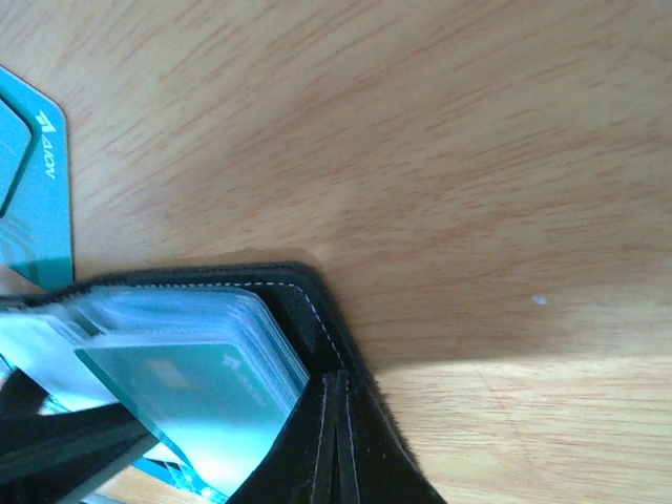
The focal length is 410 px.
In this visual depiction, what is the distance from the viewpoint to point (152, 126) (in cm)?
7.5

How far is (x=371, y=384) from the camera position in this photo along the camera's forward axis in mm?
102

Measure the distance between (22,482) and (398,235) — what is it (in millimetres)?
149

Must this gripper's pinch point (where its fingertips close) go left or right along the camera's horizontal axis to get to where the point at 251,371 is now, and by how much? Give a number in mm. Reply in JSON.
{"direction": "left", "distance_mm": 18}

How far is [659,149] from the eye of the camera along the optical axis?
0.155ft

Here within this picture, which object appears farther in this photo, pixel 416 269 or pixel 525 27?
pixel 416 269

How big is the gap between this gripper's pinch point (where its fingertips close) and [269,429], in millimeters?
24

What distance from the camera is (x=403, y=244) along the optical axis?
0.07 metres

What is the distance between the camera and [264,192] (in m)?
0.07

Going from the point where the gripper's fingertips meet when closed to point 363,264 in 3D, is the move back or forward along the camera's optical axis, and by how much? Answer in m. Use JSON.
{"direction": "back", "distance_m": 0.019}

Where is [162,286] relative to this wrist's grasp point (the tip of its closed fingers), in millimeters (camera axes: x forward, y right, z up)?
(7, -43, 25)

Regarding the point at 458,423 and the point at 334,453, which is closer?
the point at 334,453

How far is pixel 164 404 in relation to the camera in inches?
4.63

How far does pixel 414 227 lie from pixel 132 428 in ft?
0.38

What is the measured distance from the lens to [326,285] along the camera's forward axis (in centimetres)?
8.4

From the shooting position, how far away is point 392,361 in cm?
9.3

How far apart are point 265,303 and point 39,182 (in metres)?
0.06

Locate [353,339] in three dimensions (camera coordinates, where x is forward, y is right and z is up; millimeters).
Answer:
(91, 5, -20)

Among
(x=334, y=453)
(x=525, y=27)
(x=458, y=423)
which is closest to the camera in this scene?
(x=525, y=27)

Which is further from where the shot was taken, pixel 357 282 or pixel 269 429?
pixel 269 429

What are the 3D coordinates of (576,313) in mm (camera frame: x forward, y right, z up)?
(66, 39, -10)

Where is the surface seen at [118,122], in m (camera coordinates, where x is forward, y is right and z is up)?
(0.078, -0.041, 0.024)

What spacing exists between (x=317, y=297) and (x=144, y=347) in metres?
0.04

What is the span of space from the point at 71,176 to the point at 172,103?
41 millimetres

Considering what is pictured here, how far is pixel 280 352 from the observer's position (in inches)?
3.51

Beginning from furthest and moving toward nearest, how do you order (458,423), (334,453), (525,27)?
(458,423) > (334,453) > (525,27)

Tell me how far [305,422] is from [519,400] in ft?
0.15
